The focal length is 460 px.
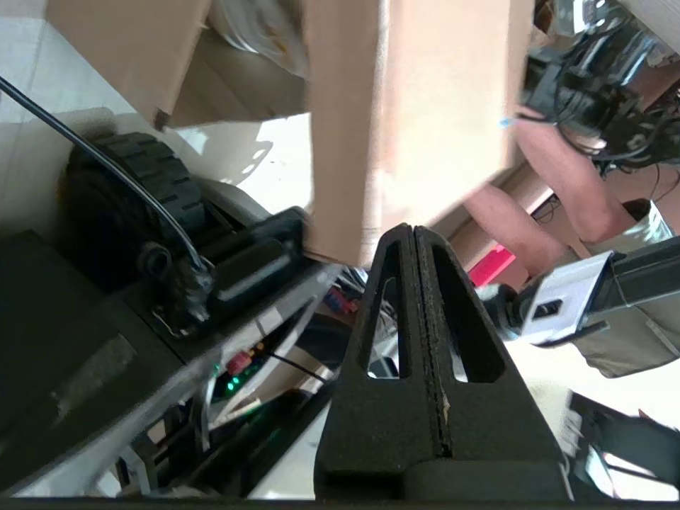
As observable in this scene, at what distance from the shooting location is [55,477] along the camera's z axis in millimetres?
335

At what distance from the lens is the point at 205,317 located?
0.365 meters

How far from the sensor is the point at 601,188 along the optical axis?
38.02 inches

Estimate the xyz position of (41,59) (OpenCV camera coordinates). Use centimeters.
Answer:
(-22.6, -14.9, 36.4)

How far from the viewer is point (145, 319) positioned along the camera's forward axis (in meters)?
0.351

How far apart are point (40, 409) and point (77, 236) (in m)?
0.202

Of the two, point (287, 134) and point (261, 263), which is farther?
point (287, 134)

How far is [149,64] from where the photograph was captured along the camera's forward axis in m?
0.292

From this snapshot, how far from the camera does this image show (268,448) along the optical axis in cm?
46.9

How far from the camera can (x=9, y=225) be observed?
0.461m

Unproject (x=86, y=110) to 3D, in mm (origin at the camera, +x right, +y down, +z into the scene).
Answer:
(-227, -130, 429)

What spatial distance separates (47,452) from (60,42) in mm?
302

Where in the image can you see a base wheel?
(126,195)

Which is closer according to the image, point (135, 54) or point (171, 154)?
point (135, 54)

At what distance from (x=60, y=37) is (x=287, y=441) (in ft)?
1.309

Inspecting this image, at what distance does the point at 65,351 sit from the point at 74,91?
220mm

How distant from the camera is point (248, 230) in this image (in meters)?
0.451

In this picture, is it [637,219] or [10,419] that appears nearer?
[10,419]
